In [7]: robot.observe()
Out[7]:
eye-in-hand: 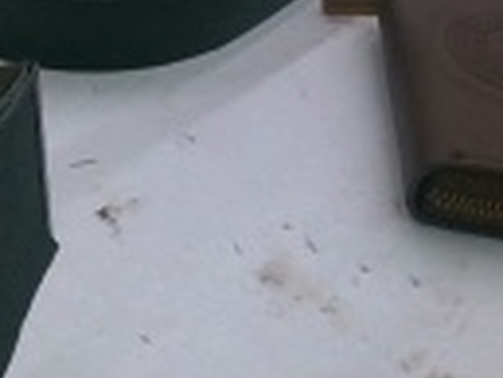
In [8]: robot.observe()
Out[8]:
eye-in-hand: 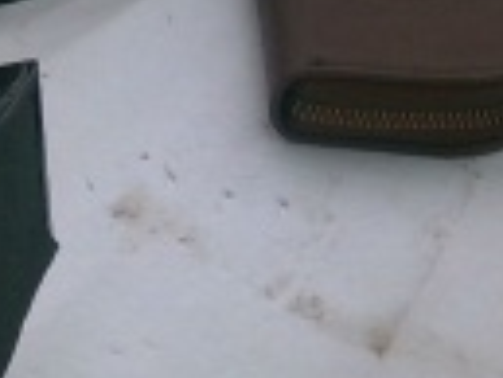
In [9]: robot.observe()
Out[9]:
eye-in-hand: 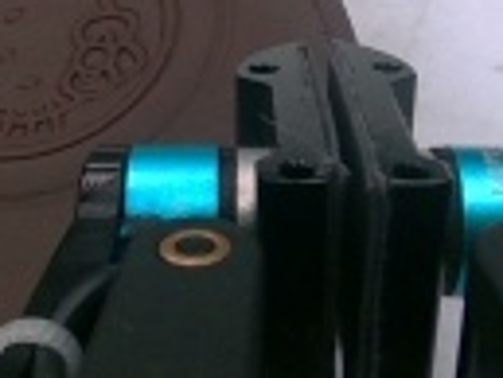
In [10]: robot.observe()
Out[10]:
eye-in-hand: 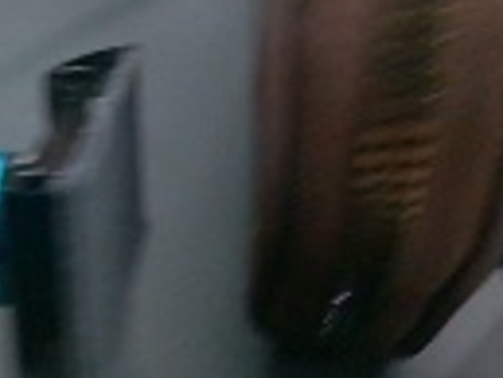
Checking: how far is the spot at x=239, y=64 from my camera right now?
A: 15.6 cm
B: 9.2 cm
A: 15.6 cm

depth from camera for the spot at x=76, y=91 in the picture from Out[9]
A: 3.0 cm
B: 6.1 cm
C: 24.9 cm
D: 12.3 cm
D: 12.3 cm

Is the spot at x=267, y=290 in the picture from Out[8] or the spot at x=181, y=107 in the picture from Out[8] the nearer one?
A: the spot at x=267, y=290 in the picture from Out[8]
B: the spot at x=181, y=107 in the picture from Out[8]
A: the spot at x=267, y=290 in the picture from Out[8]

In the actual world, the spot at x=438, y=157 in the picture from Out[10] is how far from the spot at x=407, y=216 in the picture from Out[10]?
1.1 cm

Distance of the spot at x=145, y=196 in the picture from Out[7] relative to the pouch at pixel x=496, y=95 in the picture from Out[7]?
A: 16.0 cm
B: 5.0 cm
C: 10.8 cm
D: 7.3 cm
C: 10.8 cm

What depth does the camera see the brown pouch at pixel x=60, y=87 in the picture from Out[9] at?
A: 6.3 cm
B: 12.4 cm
B: 12.4 cm

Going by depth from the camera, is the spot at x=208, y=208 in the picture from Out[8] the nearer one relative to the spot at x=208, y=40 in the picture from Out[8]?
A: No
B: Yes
B: Yes

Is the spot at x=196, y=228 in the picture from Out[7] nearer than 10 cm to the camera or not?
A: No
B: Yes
A: No

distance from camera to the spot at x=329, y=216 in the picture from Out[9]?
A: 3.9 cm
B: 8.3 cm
B: 8.3 cm

